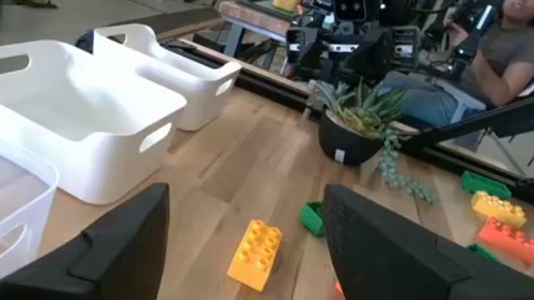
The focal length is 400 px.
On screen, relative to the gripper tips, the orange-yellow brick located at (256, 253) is lower.
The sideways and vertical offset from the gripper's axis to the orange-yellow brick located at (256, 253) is 2.2 centimetres right and 15.2 centimetres down.
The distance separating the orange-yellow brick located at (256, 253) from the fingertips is 24.0 centimetres.
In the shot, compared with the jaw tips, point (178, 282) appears lower.
